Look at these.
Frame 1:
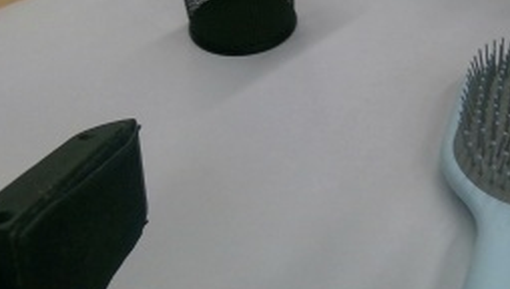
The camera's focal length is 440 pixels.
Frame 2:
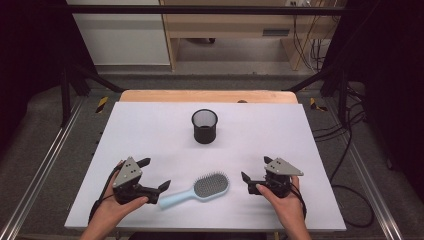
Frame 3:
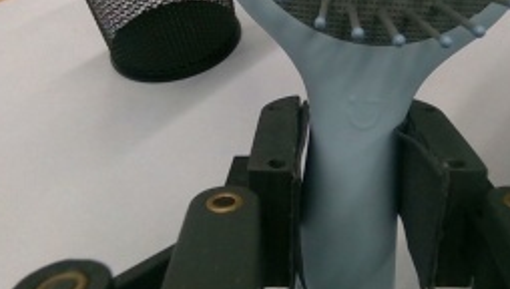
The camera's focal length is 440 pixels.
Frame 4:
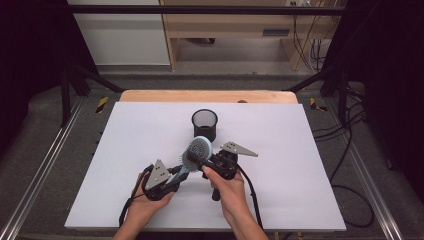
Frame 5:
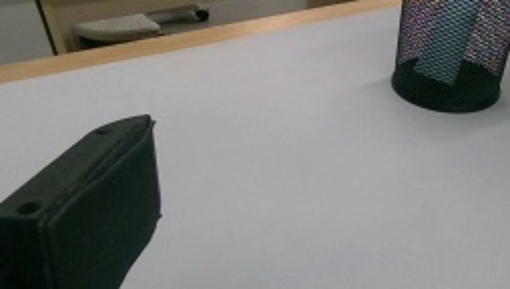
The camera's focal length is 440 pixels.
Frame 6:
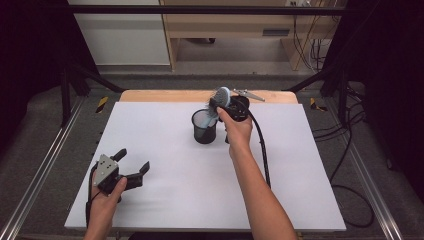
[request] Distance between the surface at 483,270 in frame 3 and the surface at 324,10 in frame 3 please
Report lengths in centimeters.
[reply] Best guess: 5.1 centimetres.
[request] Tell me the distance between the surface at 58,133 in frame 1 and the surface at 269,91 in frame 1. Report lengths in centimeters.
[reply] 12.9 centimetres or so.
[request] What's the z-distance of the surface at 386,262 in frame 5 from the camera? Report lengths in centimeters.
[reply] I'd estimate 20.2 centimetres.
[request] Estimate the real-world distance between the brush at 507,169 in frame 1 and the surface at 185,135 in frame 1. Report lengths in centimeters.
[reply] approx 17.2 centimetres
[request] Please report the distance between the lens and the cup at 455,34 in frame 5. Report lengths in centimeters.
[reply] I'd say 27.0 centimetres.
